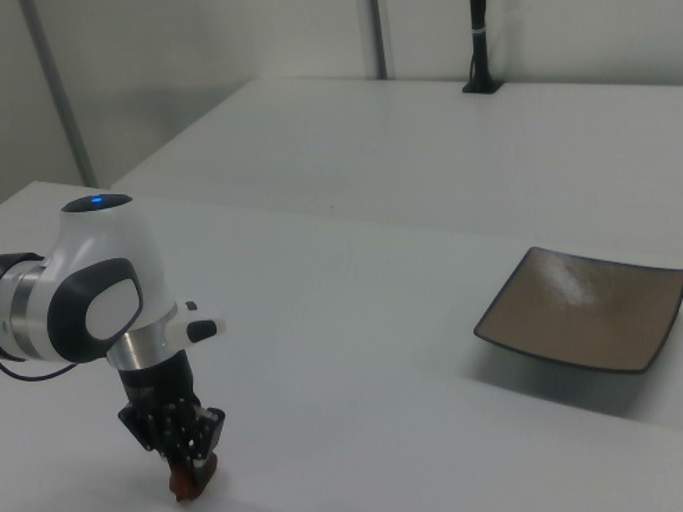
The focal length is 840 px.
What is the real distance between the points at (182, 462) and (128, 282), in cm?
28.9
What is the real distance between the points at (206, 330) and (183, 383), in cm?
6.6
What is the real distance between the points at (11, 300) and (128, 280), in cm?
10.6
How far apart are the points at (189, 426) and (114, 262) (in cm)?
23.0
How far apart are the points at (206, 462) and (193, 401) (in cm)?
8.6
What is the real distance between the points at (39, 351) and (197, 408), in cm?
21.4
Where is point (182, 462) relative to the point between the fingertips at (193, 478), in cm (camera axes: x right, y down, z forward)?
-1.4, -1.7, 0.4
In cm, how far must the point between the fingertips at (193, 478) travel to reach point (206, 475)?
2.9
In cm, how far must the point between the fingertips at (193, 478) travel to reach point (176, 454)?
3.5
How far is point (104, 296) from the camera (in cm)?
77.7
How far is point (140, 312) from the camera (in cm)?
85.0
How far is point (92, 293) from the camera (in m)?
0.763
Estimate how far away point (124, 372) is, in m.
0.898
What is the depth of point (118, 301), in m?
0.791
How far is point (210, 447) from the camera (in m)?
0.930
